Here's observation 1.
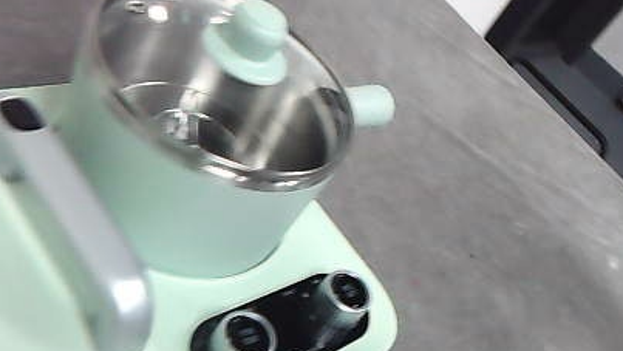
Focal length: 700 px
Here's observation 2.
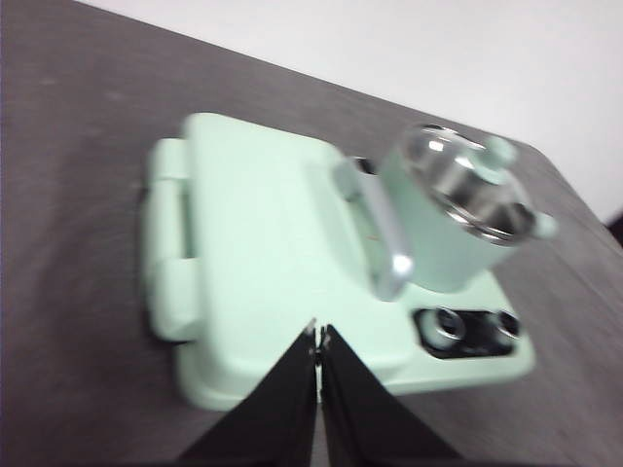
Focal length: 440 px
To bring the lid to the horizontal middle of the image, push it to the left.
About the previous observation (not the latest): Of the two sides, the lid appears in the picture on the left.
